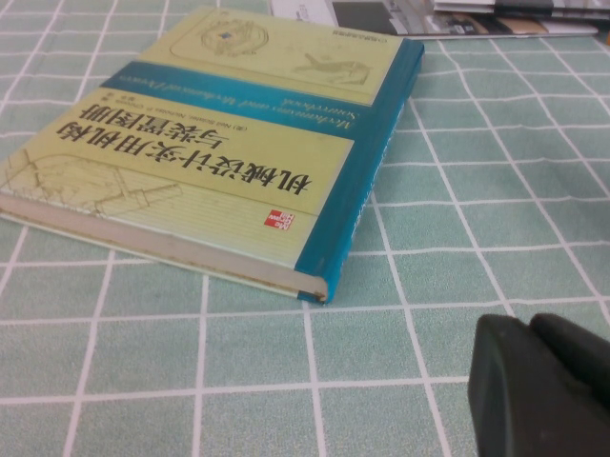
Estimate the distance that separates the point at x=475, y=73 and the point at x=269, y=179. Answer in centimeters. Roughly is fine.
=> 23 centimeters.
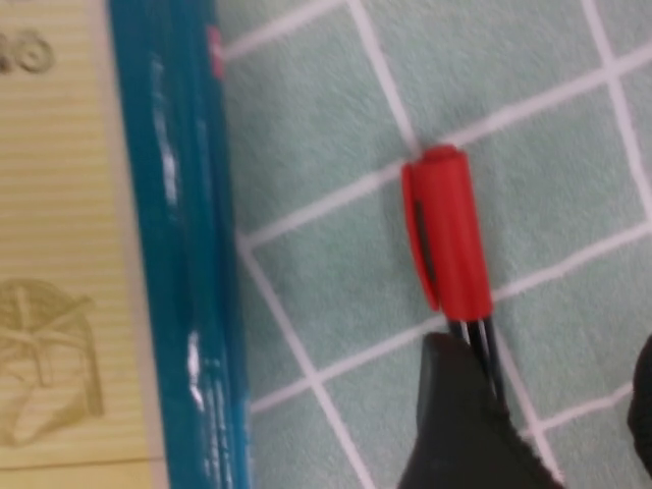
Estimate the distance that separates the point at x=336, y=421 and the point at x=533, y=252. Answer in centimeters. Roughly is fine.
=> 6 centimeters.
